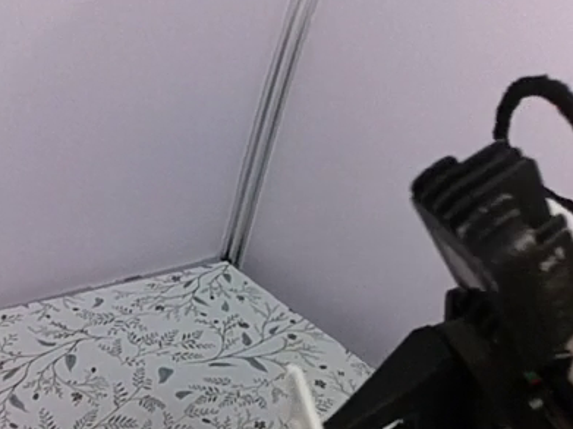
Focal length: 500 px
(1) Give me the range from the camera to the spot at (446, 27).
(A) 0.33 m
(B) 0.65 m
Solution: B
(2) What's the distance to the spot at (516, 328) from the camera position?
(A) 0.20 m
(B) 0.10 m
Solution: B
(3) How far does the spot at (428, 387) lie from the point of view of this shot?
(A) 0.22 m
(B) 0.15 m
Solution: B
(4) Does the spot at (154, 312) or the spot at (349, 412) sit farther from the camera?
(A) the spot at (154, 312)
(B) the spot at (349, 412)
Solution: A
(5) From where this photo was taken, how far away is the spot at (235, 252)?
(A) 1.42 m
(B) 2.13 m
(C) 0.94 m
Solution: C
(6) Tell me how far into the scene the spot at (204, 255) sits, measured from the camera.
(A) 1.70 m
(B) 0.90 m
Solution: B
